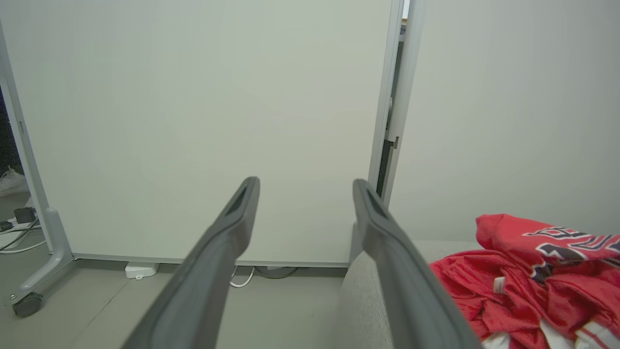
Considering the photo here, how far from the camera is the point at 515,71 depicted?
57.6 centimetres

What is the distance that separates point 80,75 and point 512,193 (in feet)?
4.063

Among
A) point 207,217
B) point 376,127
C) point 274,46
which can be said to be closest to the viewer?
point 274,46

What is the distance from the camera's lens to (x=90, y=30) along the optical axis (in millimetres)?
537

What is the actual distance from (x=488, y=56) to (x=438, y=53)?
0.130 meters

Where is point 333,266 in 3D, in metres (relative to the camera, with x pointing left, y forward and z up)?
(-0.083, 0.790, -0.309)

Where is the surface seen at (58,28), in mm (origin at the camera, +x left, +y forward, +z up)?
(605, 532, 351)

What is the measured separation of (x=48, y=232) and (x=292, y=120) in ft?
2.760

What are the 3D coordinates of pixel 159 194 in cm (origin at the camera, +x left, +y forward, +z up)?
(43.3, 68.5, -6.0)

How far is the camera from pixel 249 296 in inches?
28.97

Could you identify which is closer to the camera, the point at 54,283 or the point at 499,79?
the point at 499,79

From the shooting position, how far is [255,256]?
0.766 metres

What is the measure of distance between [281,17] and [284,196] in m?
0.455

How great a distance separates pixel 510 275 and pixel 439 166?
0.478 meters

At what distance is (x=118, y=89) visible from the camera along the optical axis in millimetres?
585

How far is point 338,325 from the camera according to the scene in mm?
450

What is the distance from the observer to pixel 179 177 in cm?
66.8

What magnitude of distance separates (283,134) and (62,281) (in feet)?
2.867

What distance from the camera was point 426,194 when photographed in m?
0.702

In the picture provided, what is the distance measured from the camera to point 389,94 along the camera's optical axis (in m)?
0.606

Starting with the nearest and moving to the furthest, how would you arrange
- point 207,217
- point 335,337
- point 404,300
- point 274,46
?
point 404,300 → point 335,337 → point 274,46 → point 207,217

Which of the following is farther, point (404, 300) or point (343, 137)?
point (343, 137)

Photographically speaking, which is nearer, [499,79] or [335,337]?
[335,337]
